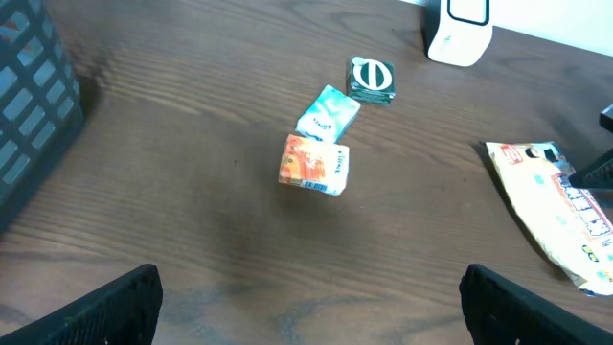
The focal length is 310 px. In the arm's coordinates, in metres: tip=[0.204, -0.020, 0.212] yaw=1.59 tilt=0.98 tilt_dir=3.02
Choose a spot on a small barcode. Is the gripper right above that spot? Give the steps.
Small barcode: pixel (320, 187)
Going straight down, the gripper lands at: (258, 324)
Offset right in the image ≈ 0.056 m
Offset up in the image ≈ 0.139 m
Image right, in the arm's axes = (cos(yaw), sin(yaw)) = (cos(1.59), sin(1.59)) = (-0.019, 1.000)
Image up, in the arm's axes = (-sin(yaw), cos(yaw)) = (-1.000, -0.019)
Move = offset right × image right + offset up × image up = 0.056 × (-0.019, 1.000) + 0.139 × (-1.000, -0.019) = (-0.140, 0.053) m
New position = tip + move = (0.204, -0.020) + (-0.140, 0.053) = (0.064, 0.033) m
Distance to move = √((-0.140)² + 0.053²) = 0.150 m
Lined up (within 0.02 m)? 0.150 ≥ 0.02, so no
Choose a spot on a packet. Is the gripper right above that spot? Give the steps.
Packet: pixel (558, 210)
Going straight down, the gripper lands at: (258, 324)
Offset right in the image ≈ 0.352 m
Offset up in the image ≈ 0.130 m
Image right, in the arm's axes = (cos(yaw), sin(yaw)) = (cos(1.59), sin(1.59)) = (-0.019, 1.000)
Image up, in the arm's axes = (-sin(yaw), cos(yaw)) = (-1.000, -0.019)
Move = offset right × image right + offset up × image up = 0.352 × (-0.019, 1.000) + 0.130 × (-1.000, -0.019) = (-0.137, 0.350) m
New position = tip + move = (0.204, -0.020) + (-0.137, 0.350) = (0.067, 0.330) m
Distance to move = √((-0.137)² + 0.350²) = 0.376 m
Lined up (within 0.02 m)? 0.376 ≥ 0.02, so no
